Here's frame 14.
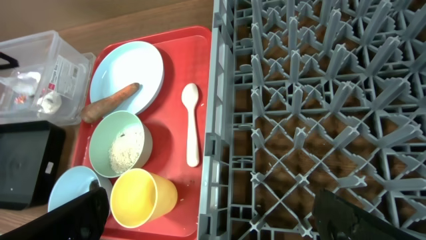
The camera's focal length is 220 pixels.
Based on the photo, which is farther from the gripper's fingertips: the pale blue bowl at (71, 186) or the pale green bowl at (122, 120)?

The pale blue bowl.

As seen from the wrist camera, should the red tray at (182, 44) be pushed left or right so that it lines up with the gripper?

Right.

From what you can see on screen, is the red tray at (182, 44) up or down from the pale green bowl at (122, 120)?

Up.

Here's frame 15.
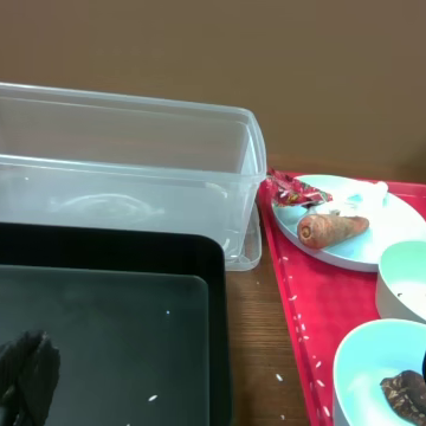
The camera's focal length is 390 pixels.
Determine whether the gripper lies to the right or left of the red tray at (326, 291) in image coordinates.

Left.

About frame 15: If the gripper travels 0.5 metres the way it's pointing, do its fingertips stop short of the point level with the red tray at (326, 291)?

No.

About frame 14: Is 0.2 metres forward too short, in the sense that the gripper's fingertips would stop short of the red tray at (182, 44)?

Yes.

